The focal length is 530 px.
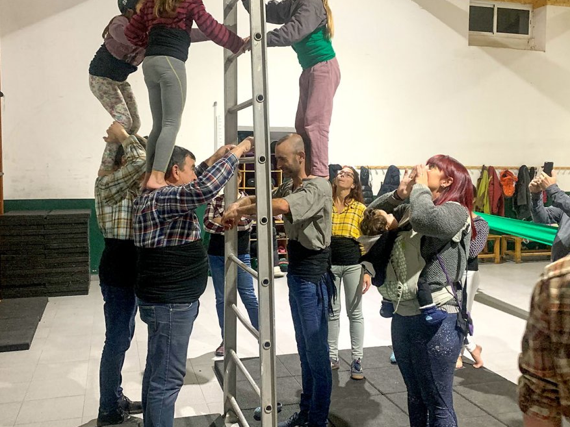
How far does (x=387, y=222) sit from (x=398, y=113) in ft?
18.8

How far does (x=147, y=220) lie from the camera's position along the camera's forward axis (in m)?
2.17

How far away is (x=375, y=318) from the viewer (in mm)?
5135

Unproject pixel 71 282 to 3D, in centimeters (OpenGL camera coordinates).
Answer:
(-233, -75, -591)

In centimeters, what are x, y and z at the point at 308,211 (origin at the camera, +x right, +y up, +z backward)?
(10, 1, -233)

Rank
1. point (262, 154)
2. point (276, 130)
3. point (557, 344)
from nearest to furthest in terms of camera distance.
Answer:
point (557, 344) < point (262, 154) < point (276, 130)

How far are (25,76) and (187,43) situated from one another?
497cm

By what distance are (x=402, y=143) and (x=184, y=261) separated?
598cm

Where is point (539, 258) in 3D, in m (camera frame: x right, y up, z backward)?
(3.93, -0.69, -8.19)

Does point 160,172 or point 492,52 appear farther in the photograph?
point 492,52

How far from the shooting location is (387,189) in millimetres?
7239

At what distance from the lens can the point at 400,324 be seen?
220cm

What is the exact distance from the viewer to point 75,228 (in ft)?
19.3

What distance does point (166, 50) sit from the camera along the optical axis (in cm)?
216

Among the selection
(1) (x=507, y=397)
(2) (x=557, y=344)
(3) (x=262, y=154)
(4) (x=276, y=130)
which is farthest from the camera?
(4) (x=276, y=130)

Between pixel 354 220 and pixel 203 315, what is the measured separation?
88.3 inches

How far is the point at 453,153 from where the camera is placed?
7920 mm

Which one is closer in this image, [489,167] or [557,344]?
[557,344]

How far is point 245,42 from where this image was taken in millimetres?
2172

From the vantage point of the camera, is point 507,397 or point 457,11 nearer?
point 507,397

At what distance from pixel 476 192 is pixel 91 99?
5.48m

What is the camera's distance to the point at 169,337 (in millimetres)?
2250

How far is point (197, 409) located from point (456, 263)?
185 centimetres
